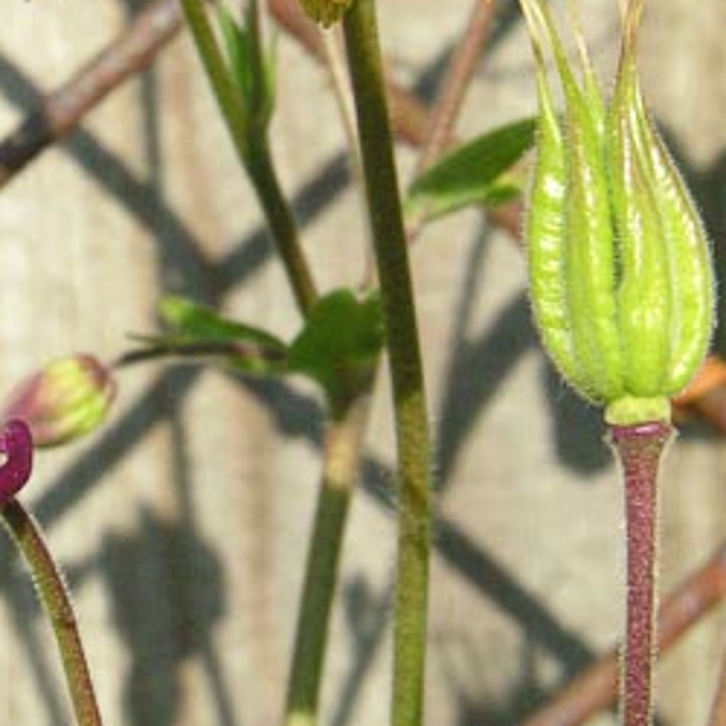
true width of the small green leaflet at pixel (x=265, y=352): 7 mm
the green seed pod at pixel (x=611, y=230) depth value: 220 mm
